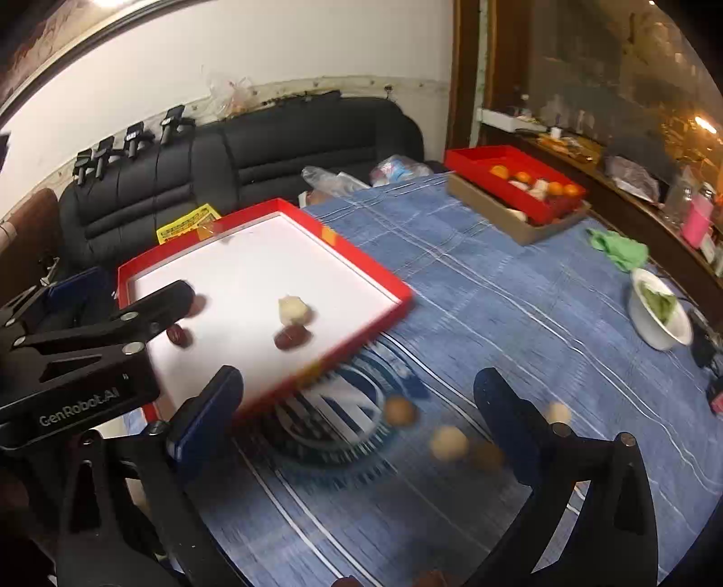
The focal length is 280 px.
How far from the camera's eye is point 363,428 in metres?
0.195

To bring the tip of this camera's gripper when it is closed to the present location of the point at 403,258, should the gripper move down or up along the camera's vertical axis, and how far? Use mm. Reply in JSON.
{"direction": "up", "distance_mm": 82}

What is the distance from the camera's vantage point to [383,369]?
234mm

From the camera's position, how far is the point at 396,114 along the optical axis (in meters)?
1.088

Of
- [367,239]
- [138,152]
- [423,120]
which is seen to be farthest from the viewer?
[423,120]

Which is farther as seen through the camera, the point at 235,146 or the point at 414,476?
the point at 235,146

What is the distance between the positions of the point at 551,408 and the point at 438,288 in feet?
0.588

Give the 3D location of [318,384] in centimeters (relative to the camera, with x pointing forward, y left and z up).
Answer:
(22.2, 3.3, -7.5)

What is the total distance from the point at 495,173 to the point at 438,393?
40.4 cm

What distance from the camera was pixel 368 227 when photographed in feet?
1.289

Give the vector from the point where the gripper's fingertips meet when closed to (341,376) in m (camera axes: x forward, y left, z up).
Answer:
(0.098, 0.015, -0.033)

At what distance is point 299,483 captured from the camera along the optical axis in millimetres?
162

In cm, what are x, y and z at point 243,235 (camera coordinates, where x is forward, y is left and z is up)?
(36.0, 16.0, 8.2)

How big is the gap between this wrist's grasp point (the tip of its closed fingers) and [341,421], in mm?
94

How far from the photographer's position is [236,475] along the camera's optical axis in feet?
0.526

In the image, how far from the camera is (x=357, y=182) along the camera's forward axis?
1020 millimetres

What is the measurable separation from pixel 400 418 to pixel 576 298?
0.975ft

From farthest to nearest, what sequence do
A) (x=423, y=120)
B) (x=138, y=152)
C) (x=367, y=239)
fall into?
(x=423, y=120) > (x=138, y=152) > (x=367, y=239)

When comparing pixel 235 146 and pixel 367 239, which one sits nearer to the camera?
pixel 367 239

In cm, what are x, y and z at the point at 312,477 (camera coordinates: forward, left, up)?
(16.5, 3.2, -13.1)

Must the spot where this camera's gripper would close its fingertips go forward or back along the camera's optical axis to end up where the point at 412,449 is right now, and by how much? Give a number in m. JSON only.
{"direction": "forward", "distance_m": 0.053}

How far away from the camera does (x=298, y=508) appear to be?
14.7cm

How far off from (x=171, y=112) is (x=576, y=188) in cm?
143.2

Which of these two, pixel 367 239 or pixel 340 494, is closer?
pixel 340 494

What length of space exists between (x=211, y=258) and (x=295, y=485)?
0.935ft

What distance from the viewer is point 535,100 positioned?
0.807 metres

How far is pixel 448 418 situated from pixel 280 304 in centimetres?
17.6
